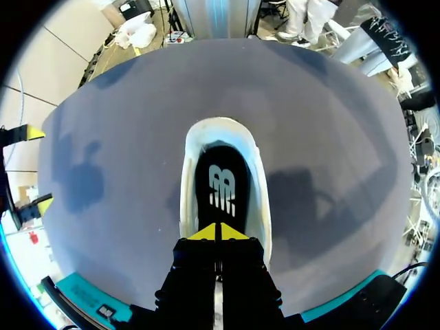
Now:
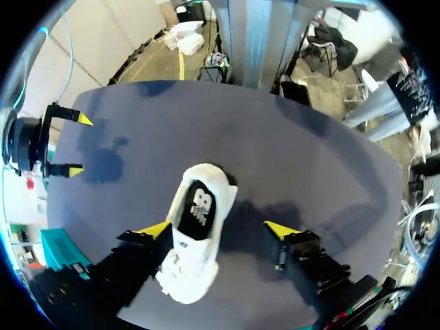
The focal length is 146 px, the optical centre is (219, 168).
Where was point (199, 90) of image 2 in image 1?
[167, 56]
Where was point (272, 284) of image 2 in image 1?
[324, 253]
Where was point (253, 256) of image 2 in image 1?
[299, 229]
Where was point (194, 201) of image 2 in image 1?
[211, 185]
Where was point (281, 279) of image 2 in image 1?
[331, 243]
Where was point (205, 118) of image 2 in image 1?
[185, 80]
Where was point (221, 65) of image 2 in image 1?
[182, 42]
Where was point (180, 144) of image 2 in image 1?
[163, 120]
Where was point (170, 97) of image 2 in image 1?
[135, 75]
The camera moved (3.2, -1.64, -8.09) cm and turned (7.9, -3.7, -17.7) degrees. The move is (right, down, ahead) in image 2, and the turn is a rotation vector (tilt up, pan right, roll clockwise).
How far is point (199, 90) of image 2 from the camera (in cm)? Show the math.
In image 1: (167, 56)
Lens distortion: too large to triangulate
Depth by eye: about 33.3 cm
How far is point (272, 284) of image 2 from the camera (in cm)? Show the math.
In image 1: (324, 253)
Lens distortion: too large to triangulate
Depth by eye: about 23.1 cm
